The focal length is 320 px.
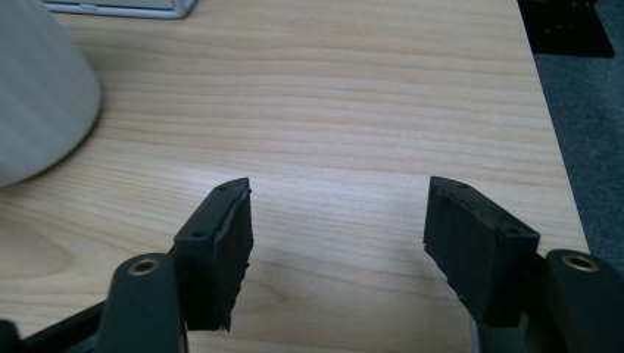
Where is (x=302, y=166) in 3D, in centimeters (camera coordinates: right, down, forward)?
(-0.4, -0.4, 13.3)

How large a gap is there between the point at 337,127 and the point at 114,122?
10.4 cm

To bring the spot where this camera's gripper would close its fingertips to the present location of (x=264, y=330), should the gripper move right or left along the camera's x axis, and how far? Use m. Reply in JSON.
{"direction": "left", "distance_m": 0.024}

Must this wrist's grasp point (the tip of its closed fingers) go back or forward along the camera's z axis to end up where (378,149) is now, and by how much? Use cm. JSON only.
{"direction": "forward", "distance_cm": 2.4}

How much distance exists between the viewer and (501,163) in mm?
131

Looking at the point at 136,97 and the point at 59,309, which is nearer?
the point at 59,309

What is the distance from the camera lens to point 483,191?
125mm

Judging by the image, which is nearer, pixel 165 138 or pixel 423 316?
pixel 423 316

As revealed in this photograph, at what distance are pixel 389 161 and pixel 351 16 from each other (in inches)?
3.98

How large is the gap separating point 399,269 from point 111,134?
13.7cm

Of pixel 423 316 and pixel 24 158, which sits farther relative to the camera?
pixel 24 158

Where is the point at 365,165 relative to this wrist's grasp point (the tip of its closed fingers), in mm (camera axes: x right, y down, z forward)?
(14, -11, 21)

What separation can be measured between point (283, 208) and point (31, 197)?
0.103 metres

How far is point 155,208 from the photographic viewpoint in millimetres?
125

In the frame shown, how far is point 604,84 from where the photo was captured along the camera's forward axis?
1.017 m

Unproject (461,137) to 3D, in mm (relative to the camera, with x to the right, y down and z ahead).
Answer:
(65, -17, 139)

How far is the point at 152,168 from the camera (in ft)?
0.442

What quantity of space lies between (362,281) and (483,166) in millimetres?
70

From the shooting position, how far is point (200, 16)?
0.190 metres

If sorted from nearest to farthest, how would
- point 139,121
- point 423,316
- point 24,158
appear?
1. point 423,316
2. point 24,158
3. point 139,121

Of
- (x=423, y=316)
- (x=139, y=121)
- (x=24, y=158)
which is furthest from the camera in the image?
(x=139, y=121)

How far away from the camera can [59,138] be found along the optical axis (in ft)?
0.429

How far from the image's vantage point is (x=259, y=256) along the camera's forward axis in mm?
114

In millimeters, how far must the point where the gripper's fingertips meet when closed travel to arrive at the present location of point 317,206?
14

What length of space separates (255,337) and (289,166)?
0.212 feet

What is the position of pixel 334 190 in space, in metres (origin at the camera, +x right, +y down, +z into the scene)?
(0.009, 0.006, 0.127)

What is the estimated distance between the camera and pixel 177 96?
0.156m
